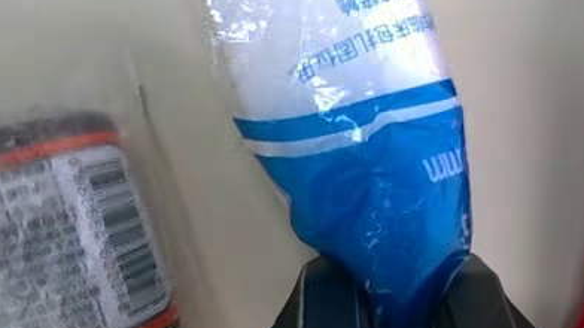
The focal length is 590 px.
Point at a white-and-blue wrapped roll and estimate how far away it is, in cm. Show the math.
Position in the image: (335, 51)
Edge pixels: (237, 131), (440, 51)
Size in pixels = sqrt((440 - 237)^2 + (131 - 51)^2) = 218 px
True size ≈ 3.0 cm
Depth = focal length * true size / size in pixels = 590 * 3.0 / 218 = 8.1 cm
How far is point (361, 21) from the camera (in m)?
0.075
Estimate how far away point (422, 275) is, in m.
0.077
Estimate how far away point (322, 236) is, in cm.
7.9
